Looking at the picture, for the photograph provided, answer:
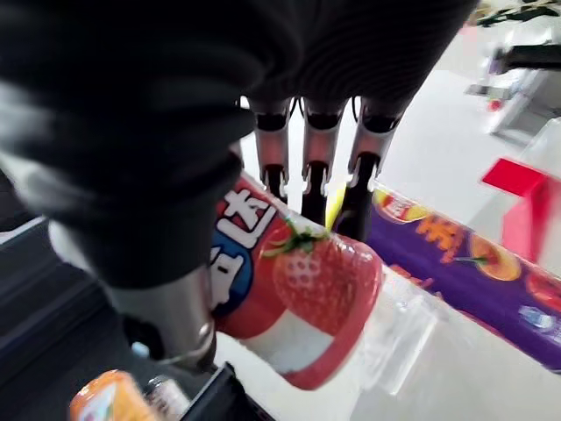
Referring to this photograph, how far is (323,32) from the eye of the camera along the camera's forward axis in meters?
0.065

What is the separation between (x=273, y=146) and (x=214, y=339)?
96 mm

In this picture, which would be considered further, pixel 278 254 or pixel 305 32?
pixel 278 254

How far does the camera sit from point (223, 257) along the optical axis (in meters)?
0.085

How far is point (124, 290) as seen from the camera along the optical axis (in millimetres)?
62

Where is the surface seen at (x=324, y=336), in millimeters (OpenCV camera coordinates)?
(16, 36, 83)

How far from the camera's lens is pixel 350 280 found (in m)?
0.087

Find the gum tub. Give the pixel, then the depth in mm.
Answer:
(297,281), 86 mm

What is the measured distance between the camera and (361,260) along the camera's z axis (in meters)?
0.091

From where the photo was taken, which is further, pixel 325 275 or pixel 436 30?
pixel 325 275

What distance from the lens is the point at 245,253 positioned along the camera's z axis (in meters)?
0.086

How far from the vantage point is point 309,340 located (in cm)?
8.3

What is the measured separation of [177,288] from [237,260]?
2.4 centimetres

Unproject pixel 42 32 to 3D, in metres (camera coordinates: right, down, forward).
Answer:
(-0.033, -0.027, 0.036)

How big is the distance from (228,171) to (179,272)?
0.088 feet

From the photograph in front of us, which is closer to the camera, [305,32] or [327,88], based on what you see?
[305,32]

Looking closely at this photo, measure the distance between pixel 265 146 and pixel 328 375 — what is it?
0.105 metres

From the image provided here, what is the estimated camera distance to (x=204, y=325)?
0.076 m
